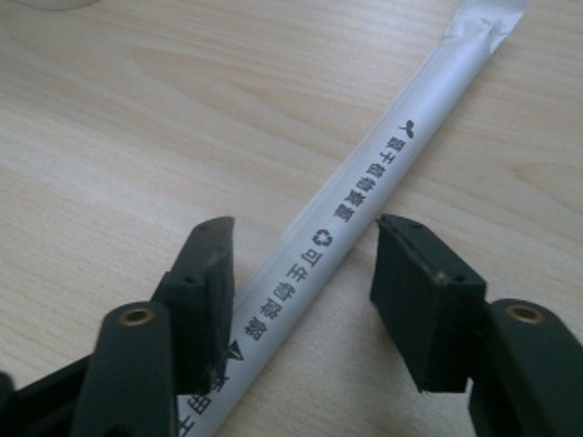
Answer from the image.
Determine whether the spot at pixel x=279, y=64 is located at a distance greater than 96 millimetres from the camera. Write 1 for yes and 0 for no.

1

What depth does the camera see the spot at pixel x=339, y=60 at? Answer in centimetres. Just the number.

15.4

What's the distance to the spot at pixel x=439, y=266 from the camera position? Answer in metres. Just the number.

0.072

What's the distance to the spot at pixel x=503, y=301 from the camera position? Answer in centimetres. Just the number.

6.9

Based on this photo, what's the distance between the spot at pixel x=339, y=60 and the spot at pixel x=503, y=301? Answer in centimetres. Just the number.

11.5

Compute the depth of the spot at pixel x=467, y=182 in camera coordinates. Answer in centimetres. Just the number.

13.1

